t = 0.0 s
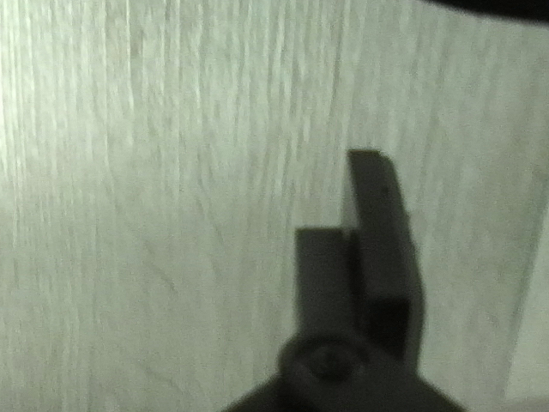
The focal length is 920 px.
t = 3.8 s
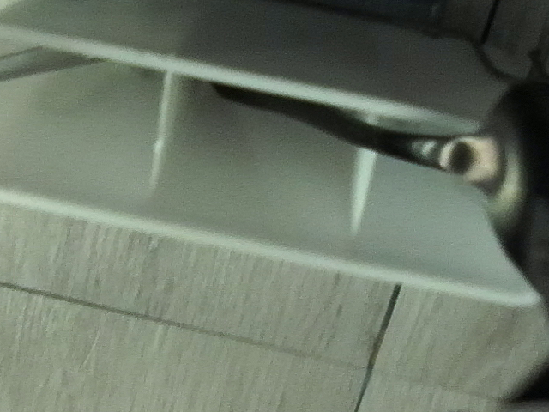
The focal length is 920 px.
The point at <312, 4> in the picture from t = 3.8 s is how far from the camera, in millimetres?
298 mm
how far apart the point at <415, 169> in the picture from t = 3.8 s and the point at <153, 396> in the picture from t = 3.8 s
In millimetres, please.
166 mm
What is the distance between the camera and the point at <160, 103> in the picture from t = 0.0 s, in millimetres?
343 mm
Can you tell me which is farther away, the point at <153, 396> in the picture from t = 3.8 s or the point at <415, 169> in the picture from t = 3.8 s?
The point at <153, 396> in the picture from t = 3.8 s
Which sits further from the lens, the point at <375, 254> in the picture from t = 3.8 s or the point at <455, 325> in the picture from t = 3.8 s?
The point at <455, 325> in the picture from t = 3.8 s
